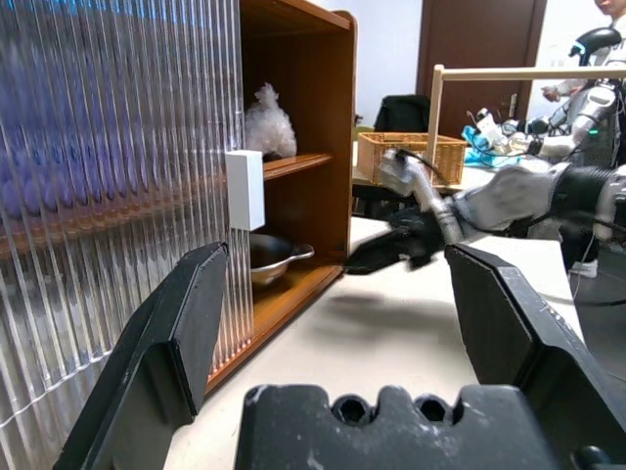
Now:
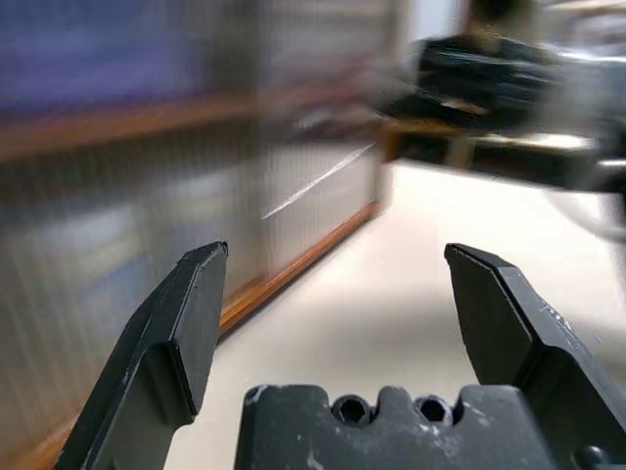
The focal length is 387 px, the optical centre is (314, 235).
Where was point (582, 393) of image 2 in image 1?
on the gripper
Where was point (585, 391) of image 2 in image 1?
on the gripper
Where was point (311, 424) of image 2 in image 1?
on the gripper
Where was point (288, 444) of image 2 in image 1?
on the gripper
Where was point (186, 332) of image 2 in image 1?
on the gripper
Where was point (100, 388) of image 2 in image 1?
on the gripper
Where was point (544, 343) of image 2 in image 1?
on the gripper
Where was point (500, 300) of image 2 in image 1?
on the gripper
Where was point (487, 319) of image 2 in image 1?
on the gripper
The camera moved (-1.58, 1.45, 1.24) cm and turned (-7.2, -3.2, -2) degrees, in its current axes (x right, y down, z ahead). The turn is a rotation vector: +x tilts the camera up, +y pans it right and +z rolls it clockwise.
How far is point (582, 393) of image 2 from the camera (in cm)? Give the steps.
Same point in image 1: it moves with the camera, so can't triangulate
Depth by eye ≈ 6.3 cm
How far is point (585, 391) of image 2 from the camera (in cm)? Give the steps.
Same point in image 1: it moves with the camera, so can't triangulate
Depth by eye ≈ 6.2 cm
